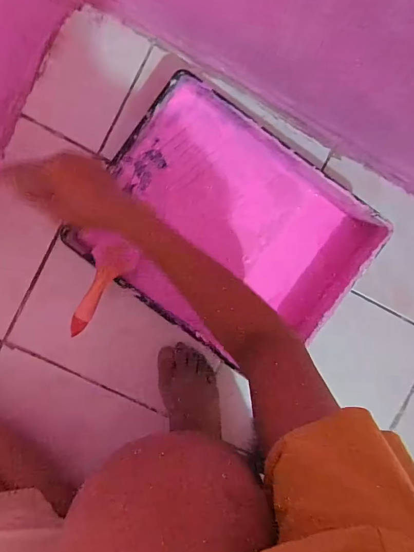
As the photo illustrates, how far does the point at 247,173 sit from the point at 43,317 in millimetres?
359

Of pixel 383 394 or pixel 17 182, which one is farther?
pixel 383 394

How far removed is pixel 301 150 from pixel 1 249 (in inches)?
17.95

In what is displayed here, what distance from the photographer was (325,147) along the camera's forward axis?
565mm

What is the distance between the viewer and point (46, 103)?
0.522 m

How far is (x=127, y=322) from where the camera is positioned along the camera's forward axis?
0.578 meters

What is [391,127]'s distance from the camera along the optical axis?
0.510m

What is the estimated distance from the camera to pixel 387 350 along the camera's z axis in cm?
64.7

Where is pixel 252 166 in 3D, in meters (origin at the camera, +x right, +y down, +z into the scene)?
(0.062, -0.148, 0.513)

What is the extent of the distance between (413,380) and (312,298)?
24.4 centimetres

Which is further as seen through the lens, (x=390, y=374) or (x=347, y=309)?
(x=347, y=309)

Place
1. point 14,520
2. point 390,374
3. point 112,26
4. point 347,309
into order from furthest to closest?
point 347,309 > point 390,374 > point 112,26 > point 14,520

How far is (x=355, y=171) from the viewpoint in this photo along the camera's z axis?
0.574 meters

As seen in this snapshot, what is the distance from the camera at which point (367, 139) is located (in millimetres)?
534

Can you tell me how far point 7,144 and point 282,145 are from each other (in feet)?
1.219

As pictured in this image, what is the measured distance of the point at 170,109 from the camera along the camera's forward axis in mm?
504

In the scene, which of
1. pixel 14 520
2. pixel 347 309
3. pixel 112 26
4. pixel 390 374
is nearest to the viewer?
pixel 14 520

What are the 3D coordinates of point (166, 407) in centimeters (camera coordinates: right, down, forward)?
(-6.0, 19.4, 55.8)

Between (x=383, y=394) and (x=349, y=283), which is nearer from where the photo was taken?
(x=349, y=283)

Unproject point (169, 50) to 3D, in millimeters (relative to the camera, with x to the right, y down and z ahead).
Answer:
(-52, -314, 529)

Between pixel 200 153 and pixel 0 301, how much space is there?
0.354 meters

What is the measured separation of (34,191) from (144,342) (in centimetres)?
26.8

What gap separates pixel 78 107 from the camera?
1.731 feet
